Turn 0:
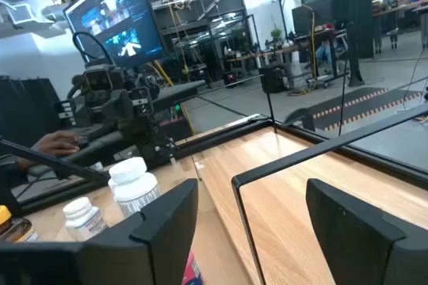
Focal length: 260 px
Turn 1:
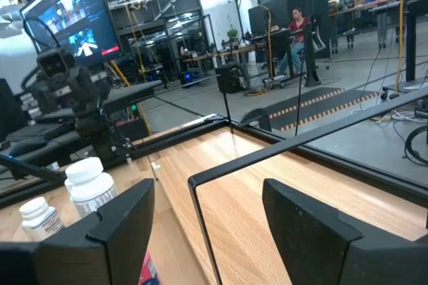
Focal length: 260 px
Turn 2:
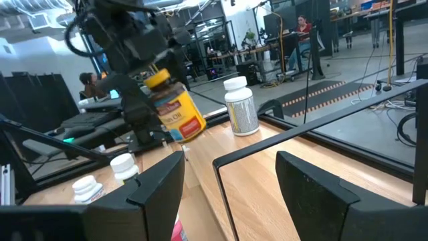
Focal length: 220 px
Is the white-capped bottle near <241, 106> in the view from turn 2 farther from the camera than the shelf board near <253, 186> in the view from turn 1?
Yes.
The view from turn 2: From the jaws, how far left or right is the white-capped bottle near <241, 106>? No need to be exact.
5 cm to the right.
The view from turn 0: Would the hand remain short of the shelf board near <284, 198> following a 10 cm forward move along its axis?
Yes.
